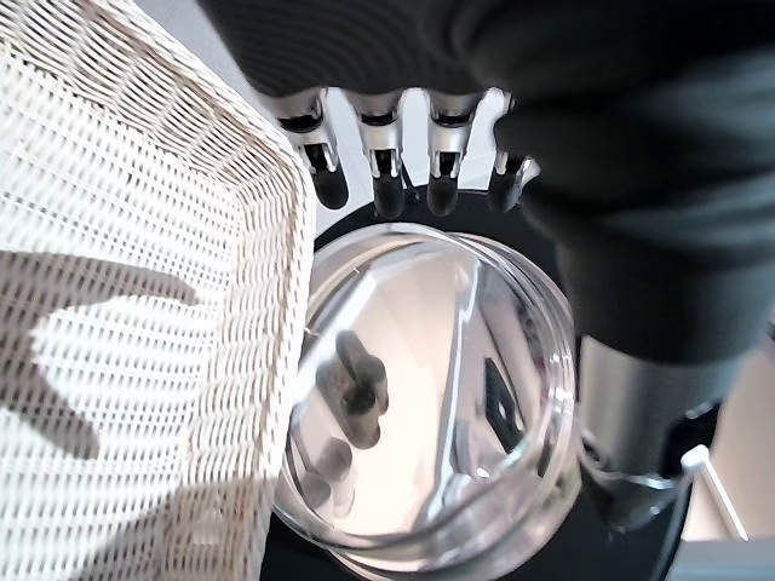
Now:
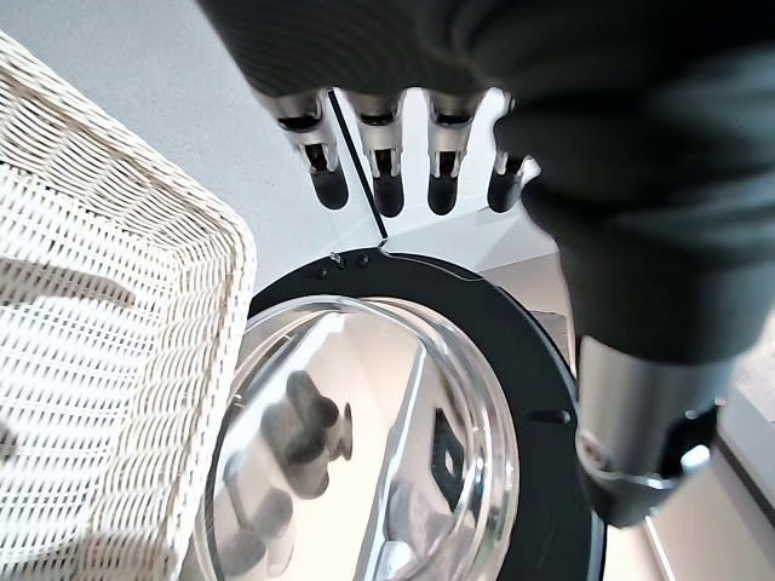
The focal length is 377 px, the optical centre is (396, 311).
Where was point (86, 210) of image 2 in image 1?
[155, 145]
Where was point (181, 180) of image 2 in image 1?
[242, 109]
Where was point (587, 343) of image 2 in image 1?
on the gripper
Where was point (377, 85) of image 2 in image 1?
on the gripper
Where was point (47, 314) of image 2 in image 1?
[133, 246]
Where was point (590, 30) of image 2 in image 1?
on the gripper
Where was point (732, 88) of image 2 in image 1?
on the gripper
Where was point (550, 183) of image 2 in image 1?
on the gripper
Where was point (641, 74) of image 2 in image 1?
on the gripper
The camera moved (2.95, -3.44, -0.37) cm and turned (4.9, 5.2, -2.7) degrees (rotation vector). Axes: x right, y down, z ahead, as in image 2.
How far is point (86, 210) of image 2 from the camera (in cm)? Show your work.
Match in image 1: (155, 145)
Lens distortion: small
Without the rotation = (155, 145) rotated by (-4.9, -5.2, 2.7) degrees = (121, 161)
Shift in y = 161 - 210 = -49 px
Pixels from centre = 161 - 311 = -150 px
Depth = (focal length * move down - pixels from centre * move ahead) / shift = (377 * (-3.44) - (-150) * (-0.37)) / (-49) = (-1296.88 - 55.5) / (-49) = -1352.38 / (-49) = 27.6 cm
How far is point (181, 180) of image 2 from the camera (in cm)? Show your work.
Match in image 1: (242, 109)
Lens distortion: small
Without the rotation = (242, 109) rotated by (-4.9, -5.2, 2.7) degrees = (217, 134)
Shift in y = 134 - 180 = -46 px
Pixels from centre = 134 - 311 = -177 px
Depth = (focal length * move down - pixels from centre * move ahead) / shift = (377 * (-3.44) - (-177) * (-0.37)) / (-46) = (-1296.88 - 65.49) / (-46) = -1362.37 / (-46) = 29.6 cm
